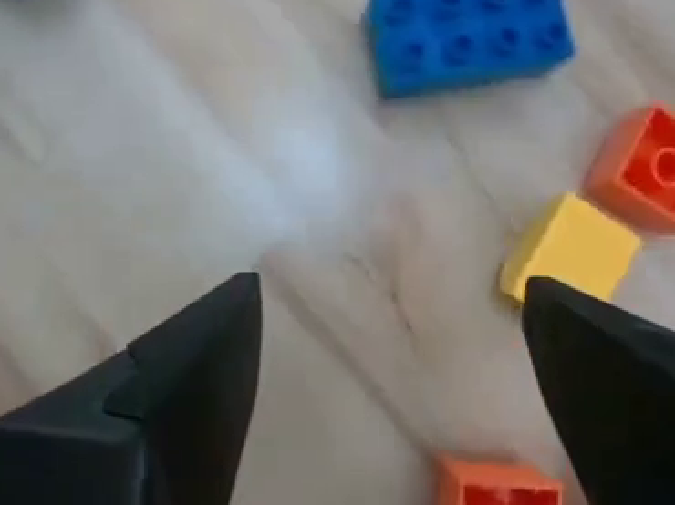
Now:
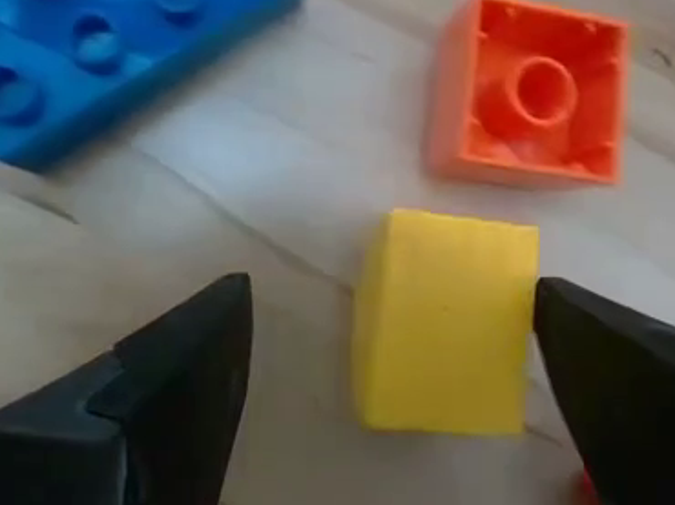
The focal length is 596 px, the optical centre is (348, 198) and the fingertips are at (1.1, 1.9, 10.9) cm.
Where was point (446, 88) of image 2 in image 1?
[613, 147]
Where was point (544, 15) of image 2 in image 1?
out of view
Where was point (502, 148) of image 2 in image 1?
[636, 190]
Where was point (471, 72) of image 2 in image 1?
[637, 141]
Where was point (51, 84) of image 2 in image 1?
[431, 60]
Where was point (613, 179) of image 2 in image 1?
out of view
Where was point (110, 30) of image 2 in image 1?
[470, 46]
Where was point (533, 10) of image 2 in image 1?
out of view
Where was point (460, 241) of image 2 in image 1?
[598, 227]
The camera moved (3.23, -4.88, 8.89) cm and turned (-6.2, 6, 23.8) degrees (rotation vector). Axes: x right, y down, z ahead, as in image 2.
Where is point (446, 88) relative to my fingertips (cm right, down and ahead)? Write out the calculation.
In image 1: (613, 147)
Lens distortion: small
Corrected for the turn = (613, 147) rotated by (6.2, -6, -23.8) degrees = (493, -3)
Parallax in y = -3 - 88 = -91 px
Pixels from centre = -3 - 198 = -201 px
Depth = (focal length * move down - pixels from centre * move ahead) / parallax = (596 * (-4.88) - (-201) * 8.89) / (-91) = (-2908.48 - (-1786.89)) / (-91) = -1121.59 / (-91) = 12.3 cm
Right of the camera = (x - centre x) * depth / focal length = (446 - 348) * 12.3 / 596 = 2.0 cm
Down from the camera = (y - centre y) * depth / focal length = (88 - 198) * 12.3 / 596 = -2.3 cm
Offset = (right, down, depth) - fingertips = (2.0, -2.3, 12.3) - (1.1, 1.9, 10.9) = (0.9, -4.2, 1.4) cm
Between the fingers? no
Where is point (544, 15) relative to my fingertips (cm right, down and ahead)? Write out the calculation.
In image 1: out of view, so can't triangulate
Depth by eye ≈ 11.1 cm
Right of the camera = (x - centre x) * depth / focal length = (544 - 348) * 11.1 / 596 = 3.7 cm
Down from the camera = (y - centre y) * depth / focal length = (15 - 198) * 11.1 / 596 = -3.4 cm
Offset = (right, down, depth) - fingertips = (3.7, -3.4, 11.1) - (1.1, 1.9, 10.9) = (2.6, -5.3, 0.2) cm
Between the fingers? no
